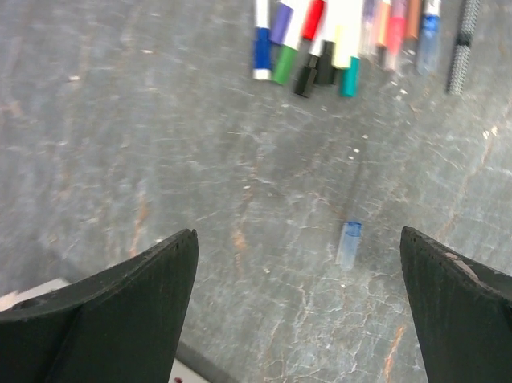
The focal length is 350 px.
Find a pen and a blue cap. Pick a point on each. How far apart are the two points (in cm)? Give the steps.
Pen: pixel (262, 43), depth ≈ 28.4 cm
Blue cap: pixel (350, 77), depth ≈ 28.0 cm
Offset across the image ≈ 7.7 cm
Depth offset = 28.4 - 28.0 = 0.4 cm
Distance = sqrt(offset across the image^2 + depth offset^2) = sqrt(7.7^2 + 0.4^2) = 7.7 cm
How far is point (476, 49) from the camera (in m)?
0.272
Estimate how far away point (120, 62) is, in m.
0.317
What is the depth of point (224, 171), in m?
0.316
